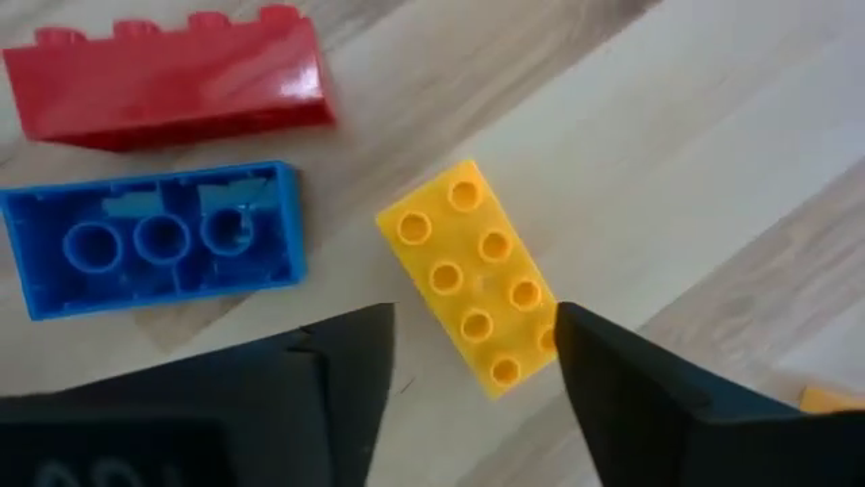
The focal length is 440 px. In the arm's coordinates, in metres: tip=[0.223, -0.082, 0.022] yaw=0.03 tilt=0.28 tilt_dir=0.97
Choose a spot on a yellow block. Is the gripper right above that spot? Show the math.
Yellow block: at (473, 276)
Going straight down, the gripper lands at: (459, 303)
Offset right in the image ≈ 0.004 m
Offset up in the image ≈ 0.008 m
Image right, in the arm's axes = (cos(yaw), sin(yaw)) = (cos(0.03), sin(0.03)) = (1.000, 0.030)
Image up, in the arm's axes = (-sin(yaw), cos(yaw)) = (-0.030, 1.000)
Move = offset right · image right + offset up · image up = 0.004 · (1.000, 0.030) + 0.008 · (-0.030, 1.000) = (0.004, 0.008) m
New position = tip + move = (0.223, -0.082) + (0.004, 0.008) = (0.227, -0.074) m
Distance to move = √(0.004² + 0.008²) = 0.009 m
Lined up (within 0.02 m)? 0.009 < 0.02, so yes
